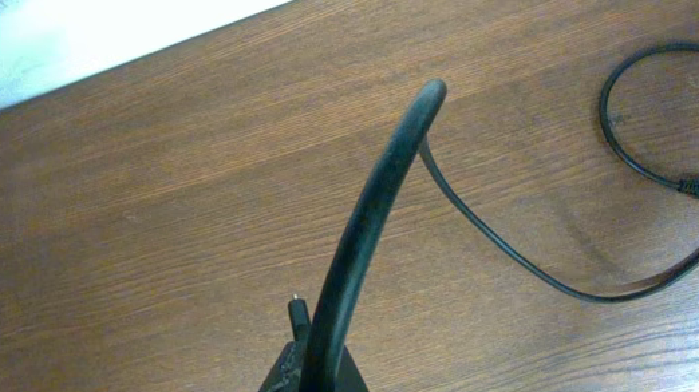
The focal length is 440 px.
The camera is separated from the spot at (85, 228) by 16.9 inches.
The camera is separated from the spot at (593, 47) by 15.9 inches.
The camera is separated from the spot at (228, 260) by 16.1 inches.
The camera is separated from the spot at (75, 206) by 17.1 inches.
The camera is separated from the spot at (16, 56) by 15.6 inches.
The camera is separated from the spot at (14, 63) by 15.8 inches.
